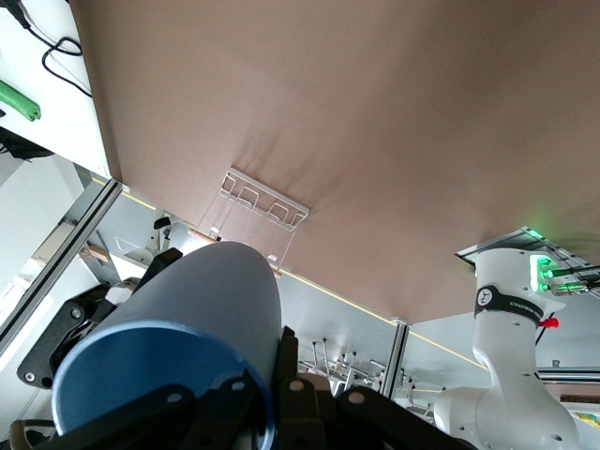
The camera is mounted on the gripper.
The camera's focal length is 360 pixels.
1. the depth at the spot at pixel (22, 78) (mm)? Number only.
909
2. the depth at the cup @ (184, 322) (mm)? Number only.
120
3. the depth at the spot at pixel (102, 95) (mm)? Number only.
853
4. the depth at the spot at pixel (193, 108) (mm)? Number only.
777
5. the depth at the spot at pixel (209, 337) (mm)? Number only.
121
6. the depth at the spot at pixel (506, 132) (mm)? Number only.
558
